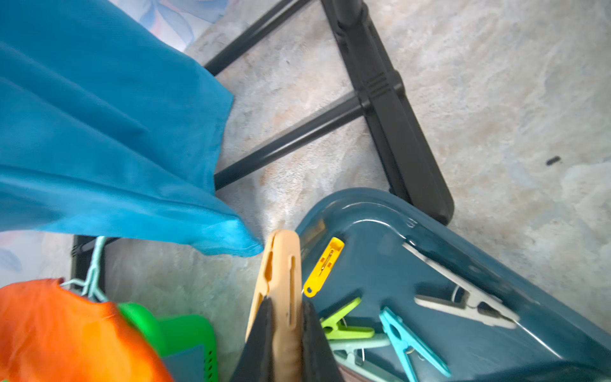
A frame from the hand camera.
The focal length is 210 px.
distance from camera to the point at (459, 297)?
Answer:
16.6 cm.
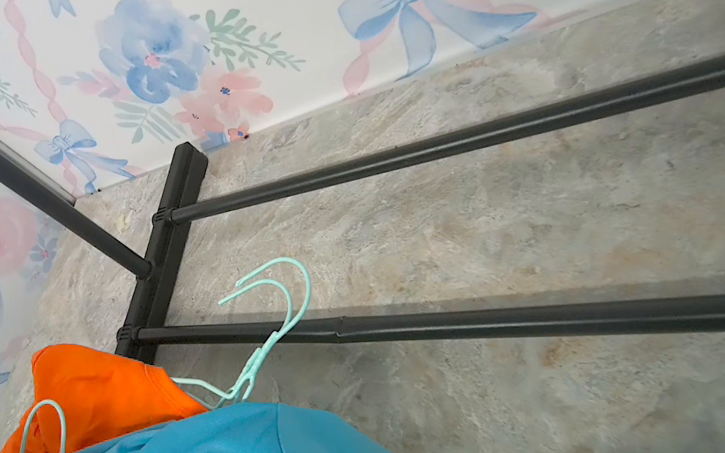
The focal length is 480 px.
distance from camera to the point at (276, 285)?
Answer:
49.1 cm.
